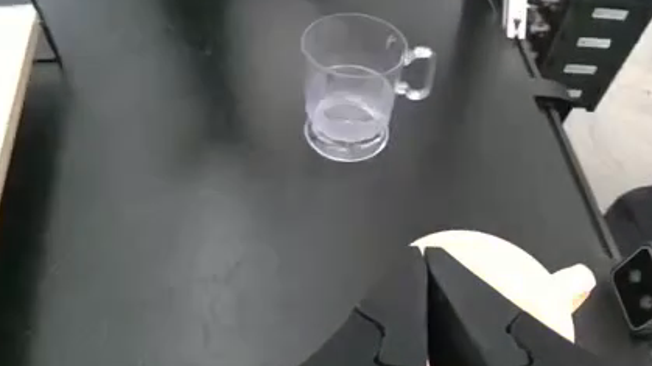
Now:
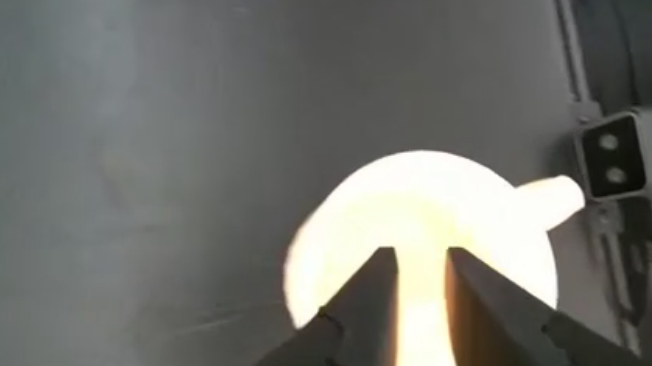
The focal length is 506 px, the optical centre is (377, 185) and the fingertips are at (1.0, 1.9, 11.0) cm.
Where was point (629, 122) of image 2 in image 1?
[645, 254]
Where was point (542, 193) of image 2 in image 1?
[567, 276]
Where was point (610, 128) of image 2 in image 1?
[633, 263]
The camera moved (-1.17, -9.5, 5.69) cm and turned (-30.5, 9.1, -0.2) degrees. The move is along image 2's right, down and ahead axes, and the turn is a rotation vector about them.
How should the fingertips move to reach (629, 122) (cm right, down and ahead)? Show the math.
Same point in image 1: (645, 254)
Lens distortion: small
Without the rotation = (645, 254) rotated by (30.5, -9.1, 0.2) degrees = (563, -22)
Parallax in y = -22 - 122 = -144 px
Pixels from centre = -22 - 185 = -207 px
Depth = (focal length * move down - pixels from centre * move ahead) / parallax = (506 * (-9.5) - (-207) * 5.69) / (-144) = (-4807 - (-1177.83)) / (-144) = -3629.17 / (-144) = 25.2 cm
Right of the camera ≈ 12.7 cm
Down from the camera ≈ -3.2 cm
Offset = (right, down, depth) - fingertips = (12.7, -3.2, 25.2) - (1.0, 1.9, 11.0) = (11.7, -5.1, 14.2) cm
Between the fingers? no
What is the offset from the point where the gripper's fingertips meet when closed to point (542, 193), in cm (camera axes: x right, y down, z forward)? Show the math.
Same point in image 1: (567, 276)
Lens distortion: small
Without the rotation = (567, 276) rotated by (30.5, -9.1, 0.2) degrees = (485, 0)
Parallax in y = 0 - 193 = -193 px
Pixels from centre = 0 - 185 = -185 px
Depth = (focal length * move down - pixels from centre * move ahead) / parallax = (506 * (-9.5) - (-185) * 5.69) / (-193) = (-4807 - (-1052.65)) / (-193) = -3754.35 / (-193) = 19.5 cm
Right of the camera = (x - centre x) * depth / focal length = (542 - 377) * 19.5 / 506 = 6.4 cm
Down from the camera = (y - centre y) * depth / focal length = (193 - 185) * 19.5 / 506 = 0.3 cm
Offset = (right, down, depth) - fingertips = (6.4, 0.3, 19.5) - (1.0, 1.9, 11.0) = (5.4, -1.6, 8.5) cm
Between the fingers? no
